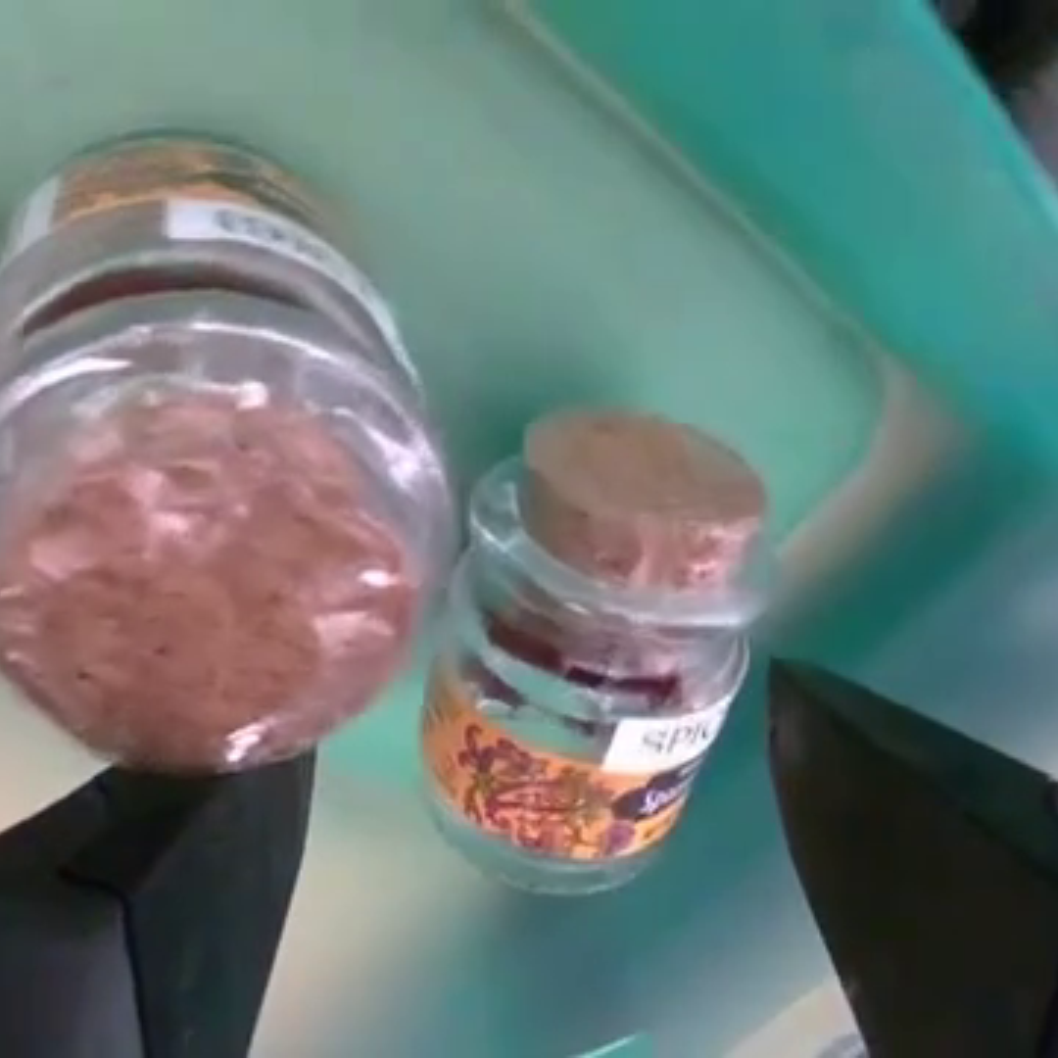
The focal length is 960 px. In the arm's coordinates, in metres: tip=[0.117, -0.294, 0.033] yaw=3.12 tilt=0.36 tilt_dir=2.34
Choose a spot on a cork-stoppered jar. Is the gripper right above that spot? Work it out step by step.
Cork-stoppered jar: pixel (592, 653)
Going straight down, the gripper lands at: (523, 656)
Offset right in the image ≈ 0.007 m
Offset up in the image ≈ 0.002 m
Image right, in the arm's axes = (cos(yaw), sin(yaw)) = (cos(3.12), sin(3.12)) = (-1.000, 0.022)
Image up, in the arm's axes = (-sin(yaw), cos(yaw)) = (-0.022, -1.000)
Move = offset right * image right + offset up * image up = 0.007 * (-1.000, 0.022) + 0.002 * (-0.022, -1.000) = (-0.007, -0.002) m
New position = tip + move = (0.117, -0.294) + (-0.007, -0.002) = (0.110, -0.296) m
Distance to move = sqrt((-0.007)^2 + (-0.002)^2) = 0.007 m
Lined up (within 0.02 m)? 0.007 < 0.02, so yes
